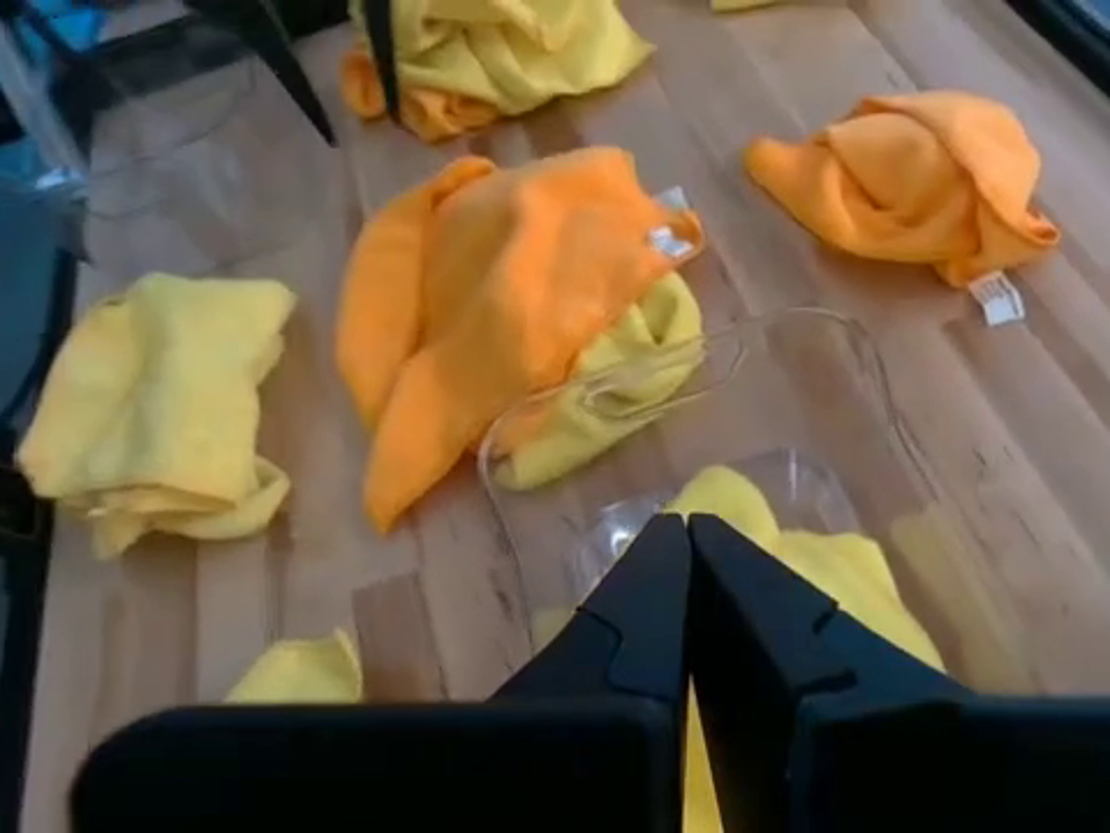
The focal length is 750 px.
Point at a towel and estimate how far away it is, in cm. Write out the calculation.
Location: (909, 183)
Edges: (815, 230), (1033, 147)
Apparent size = √((1033 - 815)² + (230 - 147)²) = 233 px
Actual size ≈ 12.6 cm
Depth = focal length × actual size / apparent size = 750 × 12.6 / 233 = 40.6 cm
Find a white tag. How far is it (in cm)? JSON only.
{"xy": [990, 290], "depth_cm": 42.9}
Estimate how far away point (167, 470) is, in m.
0.387
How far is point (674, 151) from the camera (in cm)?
53.0
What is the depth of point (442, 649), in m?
0.382
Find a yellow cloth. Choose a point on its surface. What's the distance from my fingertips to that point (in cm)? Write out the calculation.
Where the fingertips would meet: at (693, 544), depth ≈ 10.9 cm
Yellow cloth: at (142, 436), depth ≈ 39.7 cm
Ahead = object depth - fingertip depth = 39.7 - 10.9 = 28.8 cm
Right of the fingertips ≈ -26.6 cm
Down from the fingertips ≈ -0.8 cm
Straight-line distance = √(ahead² + right² + down²) = √(28.8² + (-26.6)² + (-0.8)²) = 39.2 cm
